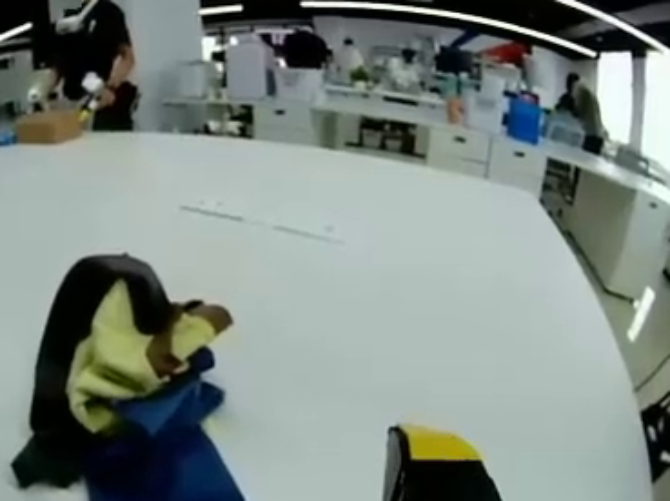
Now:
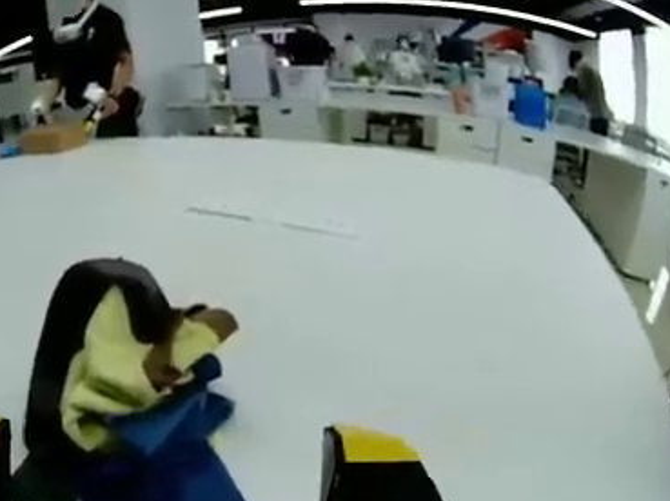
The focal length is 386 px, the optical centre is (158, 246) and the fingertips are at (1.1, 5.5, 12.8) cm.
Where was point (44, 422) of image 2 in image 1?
[51, 404]
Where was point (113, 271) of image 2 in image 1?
[119, 266]
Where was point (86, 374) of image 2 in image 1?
[92, 361]
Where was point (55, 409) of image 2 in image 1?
[62, 392]
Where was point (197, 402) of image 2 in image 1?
[192, 389]
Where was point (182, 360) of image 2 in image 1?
[181, 350]
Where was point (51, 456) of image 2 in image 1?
[56, 437]
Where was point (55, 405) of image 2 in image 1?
[62, 389]
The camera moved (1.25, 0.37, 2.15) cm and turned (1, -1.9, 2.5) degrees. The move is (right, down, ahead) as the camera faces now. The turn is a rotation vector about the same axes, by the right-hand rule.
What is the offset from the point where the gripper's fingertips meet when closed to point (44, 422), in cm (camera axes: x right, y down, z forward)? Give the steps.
Same point in image 1: (51, 404)
Lens distortion: too large to triangulate
Depth by eye ≈ 23.0 cm
Right of the camera ≈ -7.6 cm
Down from the camera ≈ 11.7 cm
From the fingertips = (right, down, depth) - fingertips = (-7.6, 11.7, 23.0) - (1.1, 5.5, 12.8) = (-8.7, 6.2, 10.2) cm
If I closed now, would that point be between the fingertips? no
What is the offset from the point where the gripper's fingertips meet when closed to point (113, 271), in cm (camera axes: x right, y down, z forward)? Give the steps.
Same point in image 1: (119, 266)
Lens distortion: small
Corrected for the turn = (119, 266) rotated by (-1, 1.9, -2.5) degrees = (133, 274)
Shift in x = 133 - 113 = 20 px
Pixels from centre = 133 - 158 = -25 px
Depth = (focal length * move right - pixels from centre * move ahead) / shift = (386 * 1.25 - (-25) * 2.15) / 20 = (482.5 - (-53.75)) / 20 = 536.25 / 20 = 26.8 cm
Right of the camera = (x - centre x) * depth / focal length = (113 - 158) * 26.8 / 386 = -3.1 cm
Down from the camera = (y - centre y) * depth / focal length = (271 - 246) * 26.8 / 386 = 1.7 cm
From the fingertips = (right, down, depth) - fingertips = (-3.1, 1.7, 26.8) - (1.1, 5.5, 12.8) = (-4.2, -3.8, 14.0) cm
If I closed now, would that point be between the fingertips? no
